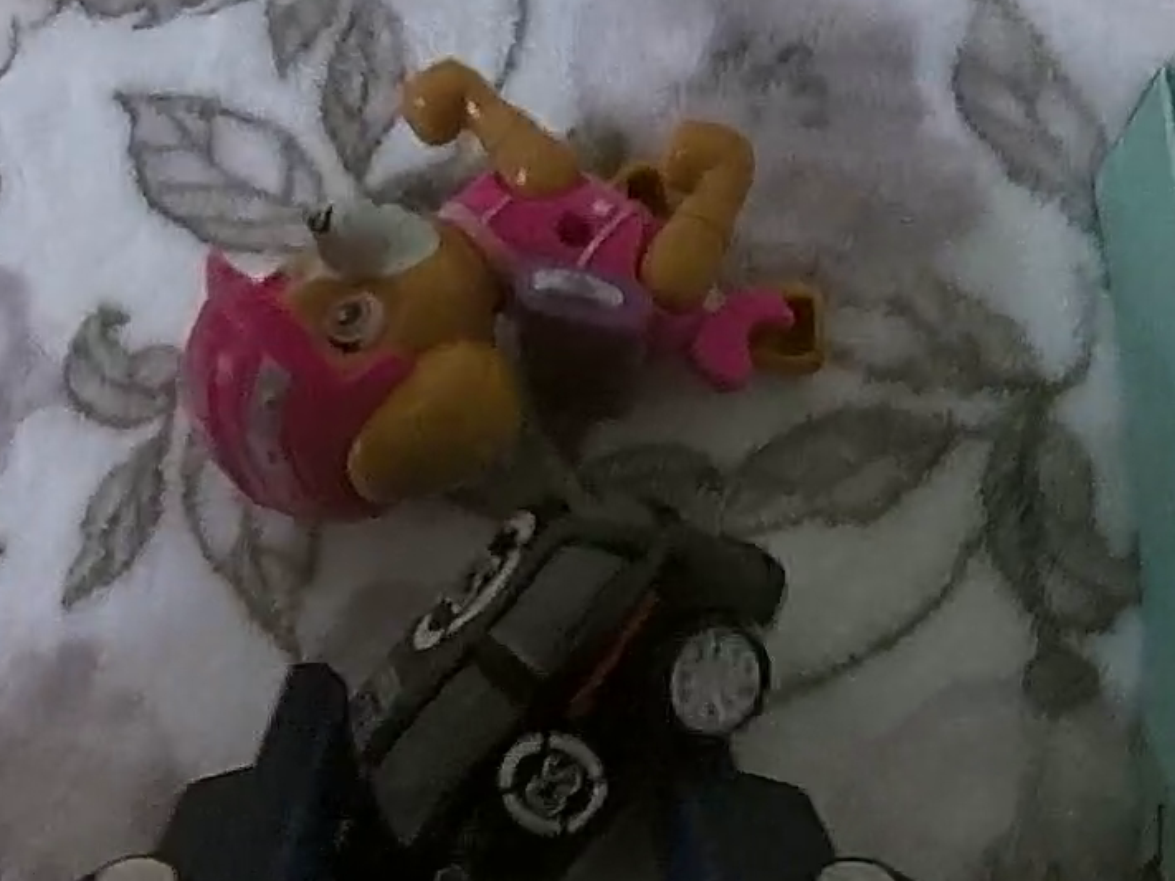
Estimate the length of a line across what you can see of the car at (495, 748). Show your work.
True size ≈ 2.8 cm
Endpoints: (385, 659), (600, 833)
Size in the image = sqrt((600 - 385)^2 + (833 - 659)^2) = 277 px
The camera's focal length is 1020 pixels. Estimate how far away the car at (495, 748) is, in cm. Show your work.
Depth = focal length * true size / size in the image = 1020 * 2.8 / 277 = 10.3 cm
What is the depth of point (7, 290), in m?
0.164
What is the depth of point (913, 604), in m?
0.126
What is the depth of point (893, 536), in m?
0.129
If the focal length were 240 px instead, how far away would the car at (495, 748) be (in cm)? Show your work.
Depth = focal length * true size / size in the image = 240 * 2.8 / 277 = 2.4 cm
